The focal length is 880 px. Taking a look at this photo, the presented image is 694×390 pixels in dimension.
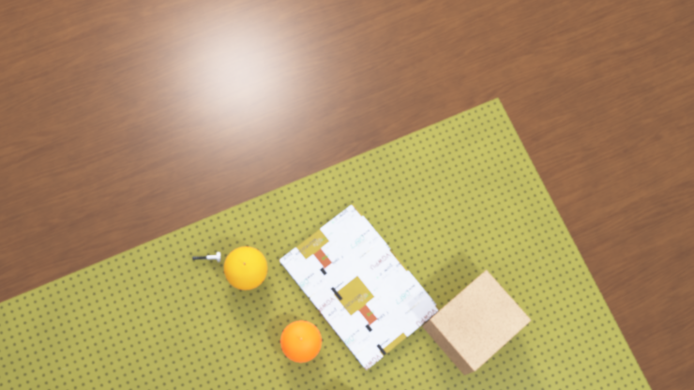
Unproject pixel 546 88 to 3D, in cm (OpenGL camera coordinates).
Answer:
(56.8, 30.3, -250.9)

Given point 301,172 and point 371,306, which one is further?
point 301,172

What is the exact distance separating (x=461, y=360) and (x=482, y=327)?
0.058 metres

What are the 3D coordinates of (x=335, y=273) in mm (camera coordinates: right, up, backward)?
(-18, -122, -1382)

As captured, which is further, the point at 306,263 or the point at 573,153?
the point at 573,153

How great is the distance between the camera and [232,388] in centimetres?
133.8

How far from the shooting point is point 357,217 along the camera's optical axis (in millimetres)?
1408

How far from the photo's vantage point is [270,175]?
2.392 meters

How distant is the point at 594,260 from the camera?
238.1 centimetres

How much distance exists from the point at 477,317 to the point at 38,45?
1.667 m

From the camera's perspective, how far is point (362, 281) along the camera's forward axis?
1.380 meters

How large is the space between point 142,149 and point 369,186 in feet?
3.701

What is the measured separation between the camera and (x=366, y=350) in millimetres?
1352

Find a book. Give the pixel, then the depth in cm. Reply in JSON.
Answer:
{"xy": [359, 286], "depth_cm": 137.8}

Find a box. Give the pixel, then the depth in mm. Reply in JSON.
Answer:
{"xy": [476, 323], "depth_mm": 1302}

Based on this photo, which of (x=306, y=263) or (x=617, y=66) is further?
(x=617, y=66)

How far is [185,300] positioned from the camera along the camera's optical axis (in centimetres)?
136.9

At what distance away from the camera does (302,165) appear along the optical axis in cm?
240.5

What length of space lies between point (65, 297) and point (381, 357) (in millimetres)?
493
